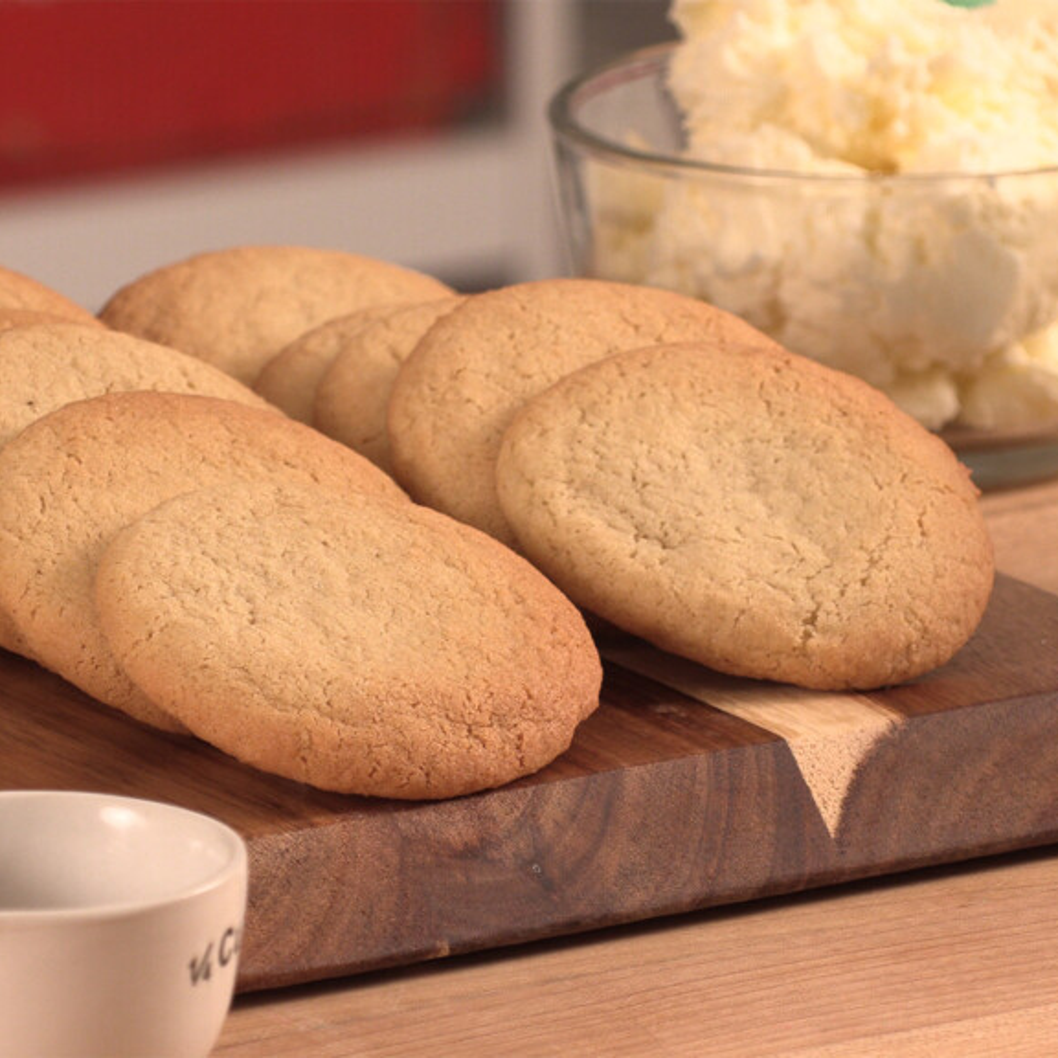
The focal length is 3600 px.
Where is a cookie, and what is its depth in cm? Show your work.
Location: (346, 640)
Endpoints: (98, 577), (594, 704)
Size in pixels = √((594 - 98)² + (704 - 577)²) = 512 px
Physical size ≈ 8.1 cm
Distance = focal length · physical size / size in pixels = 3600 · 8.1 / 512 = 57.0 cm
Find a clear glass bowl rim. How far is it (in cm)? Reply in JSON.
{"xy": [695, 166], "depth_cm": 73.0}
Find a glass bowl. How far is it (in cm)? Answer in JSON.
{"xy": [922, 267], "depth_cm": 71.8}
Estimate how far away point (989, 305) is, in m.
0.72
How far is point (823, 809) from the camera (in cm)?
57.9
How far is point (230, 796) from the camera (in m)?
0.56
